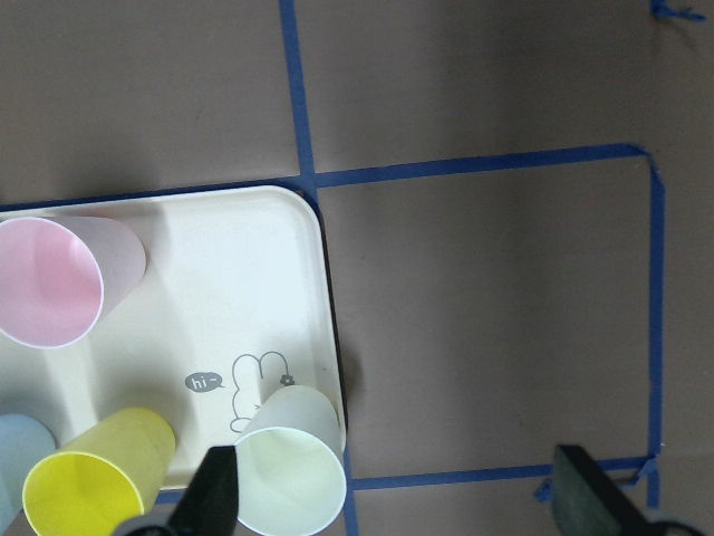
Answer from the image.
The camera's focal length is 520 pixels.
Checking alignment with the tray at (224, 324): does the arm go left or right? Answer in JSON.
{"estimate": "left"}
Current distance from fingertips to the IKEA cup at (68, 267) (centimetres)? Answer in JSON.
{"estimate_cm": 28.8}
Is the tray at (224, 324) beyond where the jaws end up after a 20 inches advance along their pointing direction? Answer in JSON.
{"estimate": false}
